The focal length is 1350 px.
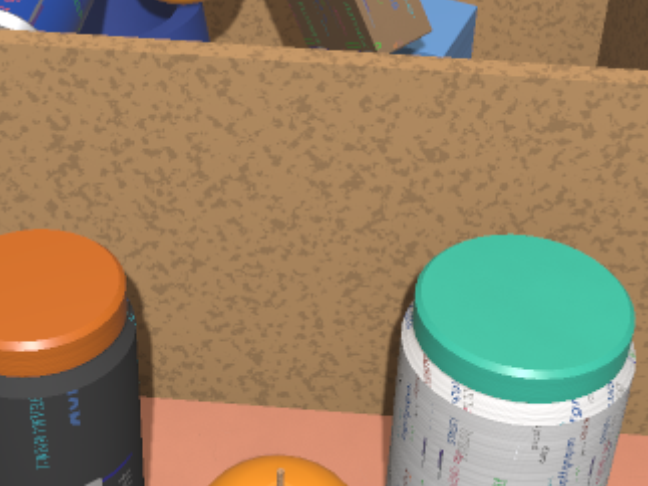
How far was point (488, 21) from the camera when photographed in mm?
738

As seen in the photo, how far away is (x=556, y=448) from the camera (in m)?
0.46

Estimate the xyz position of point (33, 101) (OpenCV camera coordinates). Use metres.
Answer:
(-0.106, -0.052, 0.490)

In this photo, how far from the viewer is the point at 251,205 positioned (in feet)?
1.68

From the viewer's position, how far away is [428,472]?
483 millimetres

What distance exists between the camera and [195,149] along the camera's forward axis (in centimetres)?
49.9

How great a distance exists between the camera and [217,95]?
48.4cm

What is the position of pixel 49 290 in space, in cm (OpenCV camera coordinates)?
(-8.9, 1.5, 43.8)

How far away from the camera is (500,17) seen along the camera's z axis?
737mm

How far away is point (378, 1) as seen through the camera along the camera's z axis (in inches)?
21.83

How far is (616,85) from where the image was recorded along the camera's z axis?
1.547 feet
